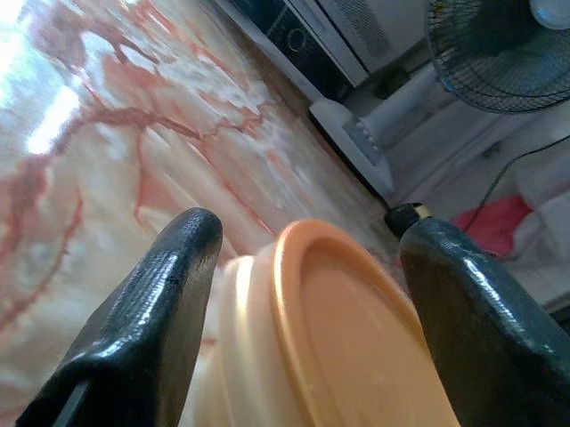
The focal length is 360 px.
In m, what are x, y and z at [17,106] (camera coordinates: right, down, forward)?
(-0.123, -0.049, 0.163)

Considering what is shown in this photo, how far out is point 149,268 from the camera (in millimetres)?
69

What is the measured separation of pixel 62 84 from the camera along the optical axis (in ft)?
0.646

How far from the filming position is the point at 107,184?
17.9cm

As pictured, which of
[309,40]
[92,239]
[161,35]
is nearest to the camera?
[92,239]

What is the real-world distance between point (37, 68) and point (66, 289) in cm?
12.9

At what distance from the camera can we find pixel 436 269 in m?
0.082

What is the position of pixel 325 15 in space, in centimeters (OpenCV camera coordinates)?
(8.8, -47.0, 84.8)

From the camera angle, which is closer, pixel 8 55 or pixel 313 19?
pixel 8 55

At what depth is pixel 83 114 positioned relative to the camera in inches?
7.73

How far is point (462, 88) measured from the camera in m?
0.669

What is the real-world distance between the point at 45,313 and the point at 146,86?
0.195 metres

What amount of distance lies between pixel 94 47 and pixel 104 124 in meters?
0.078

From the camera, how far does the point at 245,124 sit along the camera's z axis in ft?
1.266

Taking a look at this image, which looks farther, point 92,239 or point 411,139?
point 411,139

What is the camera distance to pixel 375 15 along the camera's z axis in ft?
2.912

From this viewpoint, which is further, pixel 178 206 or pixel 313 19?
pixel 313 19

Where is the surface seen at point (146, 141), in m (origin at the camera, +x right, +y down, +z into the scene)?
(-0.089, -0.045, 0.226)

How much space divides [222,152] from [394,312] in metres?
0.184

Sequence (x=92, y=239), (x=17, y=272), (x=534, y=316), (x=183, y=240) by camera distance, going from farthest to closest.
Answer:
(x=92, y=239) → (x=17, y=272) → (x=183, y=240) → (x=534, y=316)

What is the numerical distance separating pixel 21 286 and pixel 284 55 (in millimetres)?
865

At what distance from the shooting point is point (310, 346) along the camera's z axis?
0.105 m

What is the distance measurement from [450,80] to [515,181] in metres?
0.261
